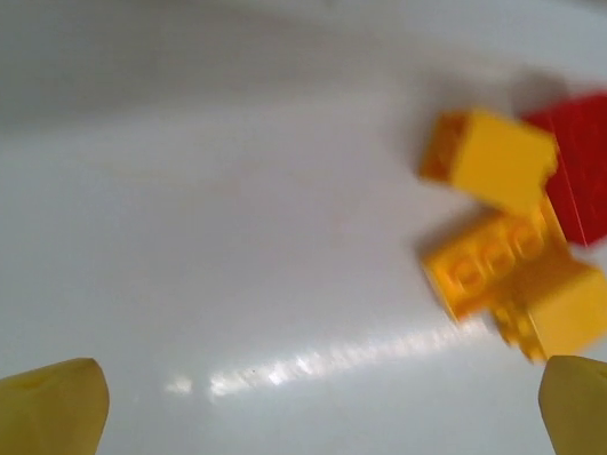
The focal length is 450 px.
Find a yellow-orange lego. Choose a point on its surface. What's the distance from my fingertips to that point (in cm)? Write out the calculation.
Where the fingertips would meet: at (322, 381), depth ≈ 9.4 cm
Yellow-orange lego: at (559, 306), depth ≈ 18.9 cm
Forward = object depth - fingertip depth = 18.9 - 9.4 = 9.5 cm
Right of the fingertips ≈ 10.2 cm
Down from the fingertips ≈ 0.4 cm
Straight-line distance = √(forward² + right² + down²) = √(9.5² + 10.2² + 0.4²) = 13.9 cm
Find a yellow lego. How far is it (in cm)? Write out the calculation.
Location: (495, 158)
Edges: (434, 134), (547, 180)
Size in pixels = √((547 - 434)² + (180 - 134)²) = 122 px
True size ≈ 4.8 cm
Distance from the camera = focal length × true size / size in pixels = 450 × 4.8 / 122 = 17.7 cm
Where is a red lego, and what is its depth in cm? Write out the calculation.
Location: (592, 189)
Edges: (566, 101), (606, 234)
Size in pixels = √((606 - 566)² + (234 - 101)²) = 139 px
True size ≈ 6.2 cm
Distance from the camera = focal length × true size / size in pixels = 450 × 6.2 / 139 = 20.1 cm
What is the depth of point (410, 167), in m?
0.200
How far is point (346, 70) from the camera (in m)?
0.188
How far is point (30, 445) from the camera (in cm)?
7.2
